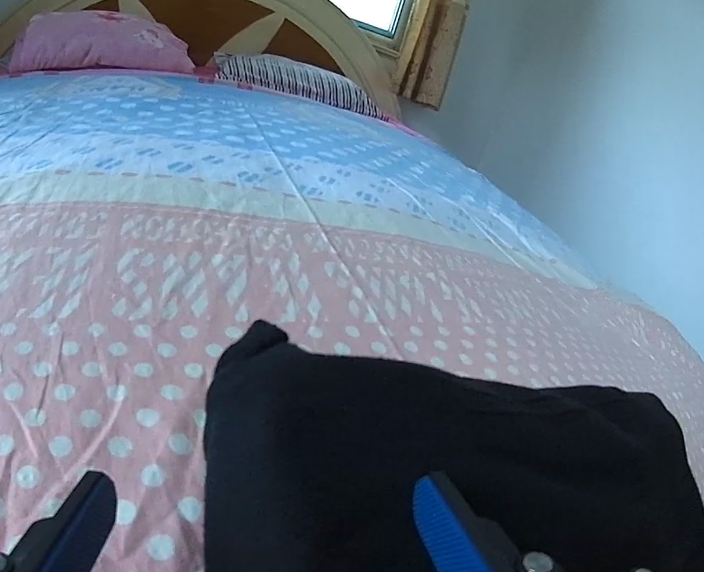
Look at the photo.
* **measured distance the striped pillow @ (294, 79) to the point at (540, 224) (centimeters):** 93.6
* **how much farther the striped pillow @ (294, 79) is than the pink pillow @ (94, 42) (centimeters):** 41.1
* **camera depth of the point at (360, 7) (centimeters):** 169.1
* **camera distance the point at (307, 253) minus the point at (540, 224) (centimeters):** -60.8
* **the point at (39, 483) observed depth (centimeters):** 10.5
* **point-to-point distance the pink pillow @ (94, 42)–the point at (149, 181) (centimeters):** 103.5
